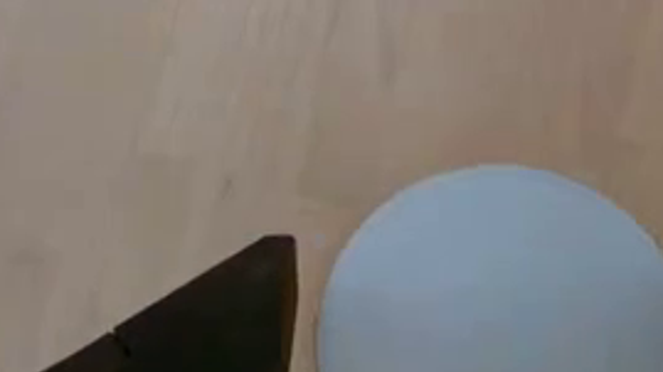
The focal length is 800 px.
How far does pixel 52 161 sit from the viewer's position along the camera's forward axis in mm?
169

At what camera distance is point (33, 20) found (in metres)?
0.171

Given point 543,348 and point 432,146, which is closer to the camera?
point 543,348

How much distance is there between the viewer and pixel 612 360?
3.46 inches

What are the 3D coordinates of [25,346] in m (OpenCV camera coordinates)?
(-0.061, 0.032, 0.168)

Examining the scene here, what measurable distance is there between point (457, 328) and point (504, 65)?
80 mm

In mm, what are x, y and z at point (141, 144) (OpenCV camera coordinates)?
(-38, -9, 166)

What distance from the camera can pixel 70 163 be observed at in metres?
0.168

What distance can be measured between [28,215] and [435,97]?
0.086 meters

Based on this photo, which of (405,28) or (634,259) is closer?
(634,259)

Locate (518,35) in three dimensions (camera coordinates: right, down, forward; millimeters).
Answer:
(38, -30, 156)

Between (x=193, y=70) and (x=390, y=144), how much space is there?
4.3 centimetres

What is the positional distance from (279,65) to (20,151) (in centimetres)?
5.6

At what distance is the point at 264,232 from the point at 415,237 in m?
0.074

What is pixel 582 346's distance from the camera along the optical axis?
0.289 feet

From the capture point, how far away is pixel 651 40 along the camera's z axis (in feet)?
0.499

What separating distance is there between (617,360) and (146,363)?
5.1 cm

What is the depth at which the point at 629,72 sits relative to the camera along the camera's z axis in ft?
0.501

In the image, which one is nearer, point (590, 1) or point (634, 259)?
point (634, 259)

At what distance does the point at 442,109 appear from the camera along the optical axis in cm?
15.8

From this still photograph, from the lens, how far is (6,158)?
17.0cm
